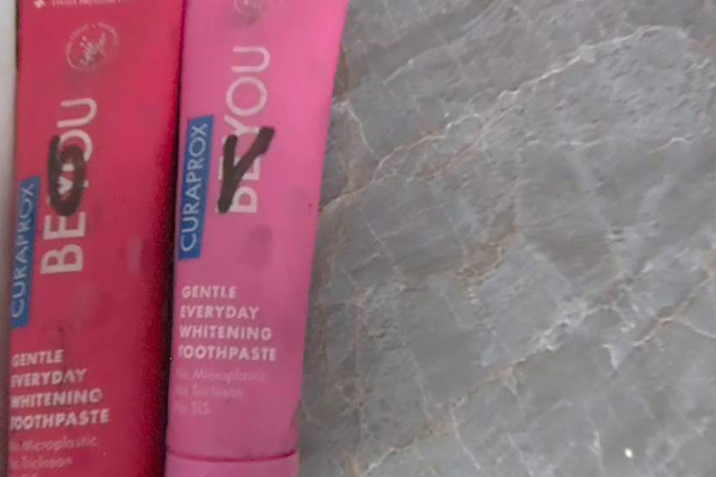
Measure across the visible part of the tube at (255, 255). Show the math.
Real size: about 3.1 cm
Opposite edges: (175, 250), (312, 259)
Apparent size = sqrt((312 - 175)^2 + (259 - 250)^2) = 137 px
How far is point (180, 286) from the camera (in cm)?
12.9
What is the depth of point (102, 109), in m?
0.141
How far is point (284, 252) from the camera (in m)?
0.131
